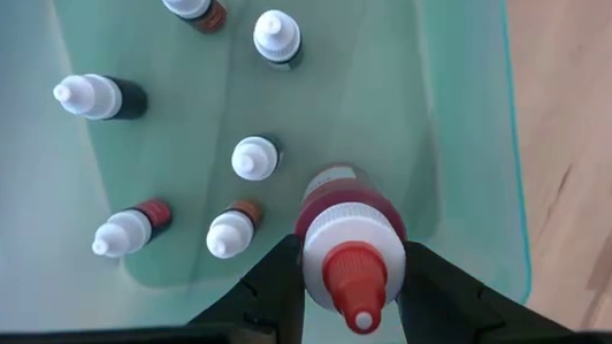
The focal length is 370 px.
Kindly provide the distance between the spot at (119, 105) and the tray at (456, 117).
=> About 14.8 cm apart.
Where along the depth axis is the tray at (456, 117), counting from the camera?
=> 17.2 cm.
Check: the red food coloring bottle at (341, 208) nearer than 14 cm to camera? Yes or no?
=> yes
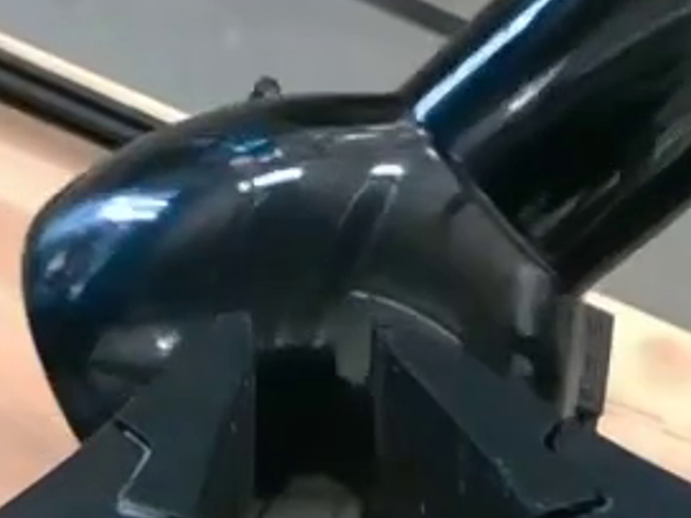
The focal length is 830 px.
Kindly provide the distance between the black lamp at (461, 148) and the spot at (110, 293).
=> About 6.9 cm apart.
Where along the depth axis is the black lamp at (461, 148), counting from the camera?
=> 15.5 cm.
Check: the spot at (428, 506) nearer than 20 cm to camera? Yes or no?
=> yes
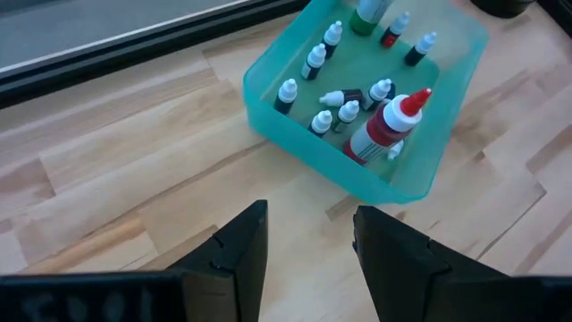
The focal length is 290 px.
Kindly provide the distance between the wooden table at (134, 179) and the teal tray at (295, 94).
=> About 17.0 cm apart.
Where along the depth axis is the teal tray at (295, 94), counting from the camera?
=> 28.6 cm.
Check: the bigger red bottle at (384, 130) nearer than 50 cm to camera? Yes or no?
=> yes
